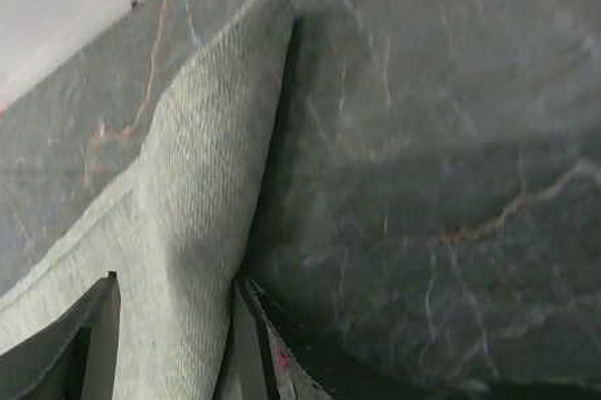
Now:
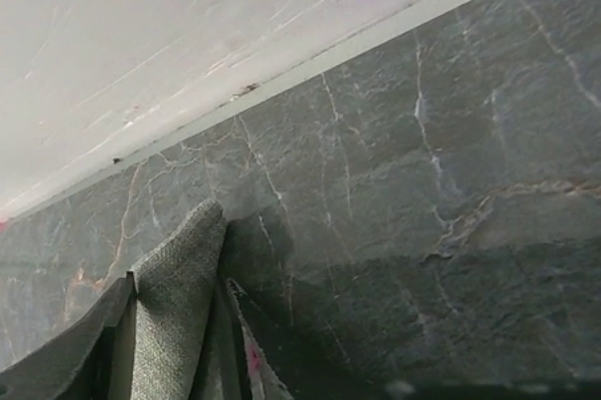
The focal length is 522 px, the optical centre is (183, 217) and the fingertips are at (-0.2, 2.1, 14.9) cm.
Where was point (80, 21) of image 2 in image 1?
out of view
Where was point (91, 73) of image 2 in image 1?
out of view
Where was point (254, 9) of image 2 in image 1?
out of view
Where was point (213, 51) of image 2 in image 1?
out of view
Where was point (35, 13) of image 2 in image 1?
out of view
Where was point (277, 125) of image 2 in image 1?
out of view
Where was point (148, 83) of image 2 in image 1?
out of view
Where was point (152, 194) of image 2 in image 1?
[190, 11]
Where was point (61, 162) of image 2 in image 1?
[73, 10]
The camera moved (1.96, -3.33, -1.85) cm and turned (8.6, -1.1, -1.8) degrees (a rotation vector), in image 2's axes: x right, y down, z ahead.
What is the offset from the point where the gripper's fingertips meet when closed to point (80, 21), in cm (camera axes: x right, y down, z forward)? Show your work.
Same point in image 1: out of view, so can't triangulate
Depth: about 13.5 cm
Right of the camera = (x - centre x) * depth / focal length = (80 - 183) * 13.5 / 522 = -2.7 cm
Down from the camera = (y - centre y) * depth / focal length = (21 - 217) * 13.5 / 522 = -5.1 cm
From the fingertips = (right, down, depth) - fingertips = (-2.7, -5.1, 13.5) - (-0.2, 2.1, 14.9) = (-2.5, -7.2, -1.4) cm
Between the fingers? no
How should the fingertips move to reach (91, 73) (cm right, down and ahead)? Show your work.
Same point in image 1: out of view, so can't triangulate
Depth: about 16.8 cm
Right of the camera = (x - centre x) * depth / focal length = (91 - 183) * 16.8 / 522 = -3.0 cm
Down from the camera = (y - centre y) * depth / focal length = (73 - 217) * 16.8 / 522 = -4.6 cm
From the fingertips = (right, down, depth) - fingertips = (-3.0, -4.6, 16.8) - (-0.2, 2.1, 14.9) = (-2.8, -6.7, 1.9) cm
Between the fingers? no
